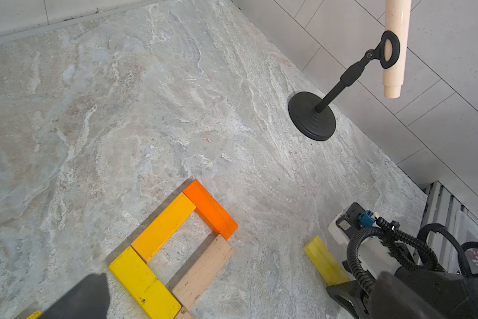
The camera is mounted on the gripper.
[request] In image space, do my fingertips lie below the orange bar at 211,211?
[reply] yes
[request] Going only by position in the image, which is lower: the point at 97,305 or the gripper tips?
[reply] the point at 97,305
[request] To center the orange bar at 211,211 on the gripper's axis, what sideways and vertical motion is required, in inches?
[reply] left by 1.6 in, down by 7.5 in
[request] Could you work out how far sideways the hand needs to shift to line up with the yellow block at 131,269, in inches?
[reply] left by 4.8 in
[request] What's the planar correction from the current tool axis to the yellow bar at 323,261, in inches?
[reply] right by 5.1 in, down by 10.9 in
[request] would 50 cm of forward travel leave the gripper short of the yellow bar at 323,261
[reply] no
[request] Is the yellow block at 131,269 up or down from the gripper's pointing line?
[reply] down
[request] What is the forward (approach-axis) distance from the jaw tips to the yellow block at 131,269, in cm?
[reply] about 14.9 cm
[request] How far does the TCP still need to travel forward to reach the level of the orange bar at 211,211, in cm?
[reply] about 23.4 cm
